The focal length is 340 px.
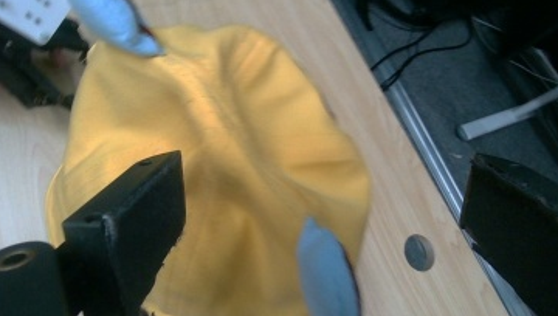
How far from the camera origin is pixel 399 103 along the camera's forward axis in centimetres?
137.7

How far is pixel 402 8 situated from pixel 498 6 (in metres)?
0.59

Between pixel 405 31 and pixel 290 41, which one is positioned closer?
pixel 290 41

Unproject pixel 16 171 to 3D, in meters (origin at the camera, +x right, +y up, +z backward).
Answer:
(-0.275, -0.014, -0.358)

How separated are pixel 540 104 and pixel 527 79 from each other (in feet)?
1.15

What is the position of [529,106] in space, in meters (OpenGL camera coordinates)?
(1.103, 0.228, -1.436)

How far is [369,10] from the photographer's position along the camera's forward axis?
153.0 cm

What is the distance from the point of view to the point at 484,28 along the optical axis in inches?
68.08

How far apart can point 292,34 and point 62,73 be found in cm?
31.9

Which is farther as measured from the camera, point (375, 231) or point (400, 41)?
point (400, 41)

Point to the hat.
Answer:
(217, 155)

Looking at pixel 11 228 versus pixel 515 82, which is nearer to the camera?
pixel 11 228

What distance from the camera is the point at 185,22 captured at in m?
0.48

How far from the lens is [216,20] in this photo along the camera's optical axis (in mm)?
498

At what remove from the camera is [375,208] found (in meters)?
0.46

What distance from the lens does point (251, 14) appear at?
1.707 ft

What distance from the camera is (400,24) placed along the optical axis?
1.56m

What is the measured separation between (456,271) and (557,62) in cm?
176.8
